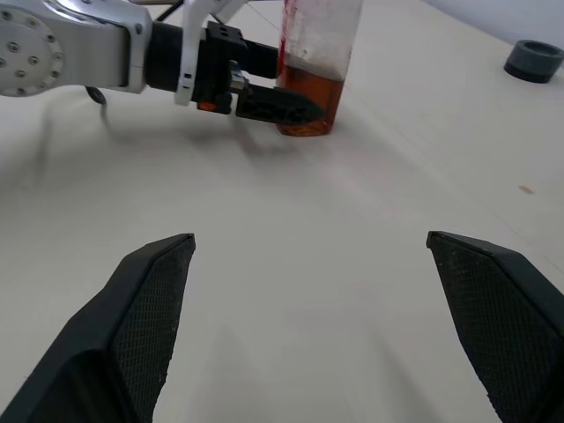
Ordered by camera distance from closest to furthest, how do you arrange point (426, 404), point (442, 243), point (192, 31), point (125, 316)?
point (125, 316) < point (442, 243) < point (426, 404) < point (192, 31)

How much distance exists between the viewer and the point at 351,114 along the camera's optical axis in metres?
0.361

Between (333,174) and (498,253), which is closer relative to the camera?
(498,253)

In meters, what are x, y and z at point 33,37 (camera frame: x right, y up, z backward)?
(-0.152, 0.109, -0.215)

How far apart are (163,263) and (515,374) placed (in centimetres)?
7.6

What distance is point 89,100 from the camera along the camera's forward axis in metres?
0.331

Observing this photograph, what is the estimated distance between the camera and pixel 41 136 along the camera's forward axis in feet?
0.953

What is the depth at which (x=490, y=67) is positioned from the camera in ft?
1.615

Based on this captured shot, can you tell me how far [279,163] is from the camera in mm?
294

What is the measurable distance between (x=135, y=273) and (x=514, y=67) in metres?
0.571

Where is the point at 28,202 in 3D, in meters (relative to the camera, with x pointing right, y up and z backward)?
(-0.172, 0.007, -0.240)

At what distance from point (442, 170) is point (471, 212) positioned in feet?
0.169

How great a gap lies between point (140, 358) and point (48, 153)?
0.273m

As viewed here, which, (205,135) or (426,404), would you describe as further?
(205,135)

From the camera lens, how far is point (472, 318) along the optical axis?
8.0cm

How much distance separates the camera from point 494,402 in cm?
7.2

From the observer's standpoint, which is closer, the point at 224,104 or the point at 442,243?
the point at 442,243

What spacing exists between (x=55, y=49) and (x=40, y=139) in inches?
3.70

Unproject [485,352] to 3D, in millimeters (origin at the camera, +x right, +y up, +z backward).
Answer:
(46, -31, -76)

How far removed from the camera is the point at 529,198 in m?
0.286

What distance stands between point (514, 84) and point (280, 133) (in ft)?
1.169

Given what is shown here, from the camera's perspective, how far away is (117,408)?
62 millimetres

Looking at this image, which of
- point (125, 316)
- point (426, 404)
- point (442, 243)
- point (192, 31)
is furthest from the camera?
point (192, 31)
